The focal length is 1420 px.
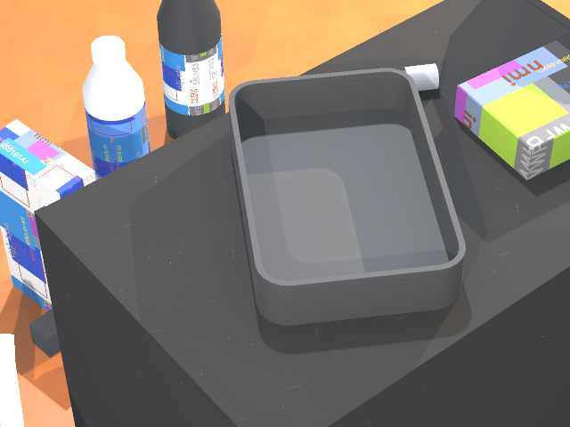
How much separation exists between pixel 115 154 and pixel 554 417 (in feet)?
1.631

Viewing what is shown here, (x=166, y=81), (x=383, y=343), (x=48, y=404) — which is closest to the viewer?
(x=383, y=343)

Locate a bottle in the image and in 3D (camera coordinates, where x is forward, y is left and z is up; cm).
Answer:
[114,108], at (127.9, 15.4, 9.5)

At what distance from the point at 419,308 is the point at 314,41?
69.0 centimetres

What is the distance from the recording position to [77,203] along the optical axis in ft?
3.120

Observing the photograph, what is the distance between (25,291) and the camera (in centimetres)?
126.4

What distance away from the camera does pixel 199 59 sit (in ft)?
4.364

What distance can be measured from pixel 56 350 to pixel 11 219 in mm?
121

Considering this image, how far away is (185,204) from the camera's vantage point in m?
0.949

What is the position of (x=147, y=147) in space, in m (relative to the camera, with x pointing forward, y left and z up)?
(1.341, 0.130, 0.063)

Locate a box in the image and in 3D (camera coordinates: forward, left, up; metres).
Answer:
(522, 109), at (0.969, -0.163, 0.071)

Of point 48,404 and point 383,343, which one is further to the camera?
point 48,404

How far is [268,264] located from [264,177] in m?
0.081

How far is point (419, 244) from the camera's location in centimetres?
91.7

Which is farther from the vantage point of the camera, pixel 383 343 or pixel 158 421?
pixel 158 421

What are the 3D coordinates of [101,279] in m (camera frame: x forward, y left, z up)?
(0.901, 0.117, -0.042)

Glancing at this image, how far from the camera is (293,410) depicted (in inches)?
32.59

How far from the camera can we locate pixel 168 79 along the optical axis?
135.7cm

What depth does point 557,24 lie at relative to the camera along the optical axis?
1.083 metres
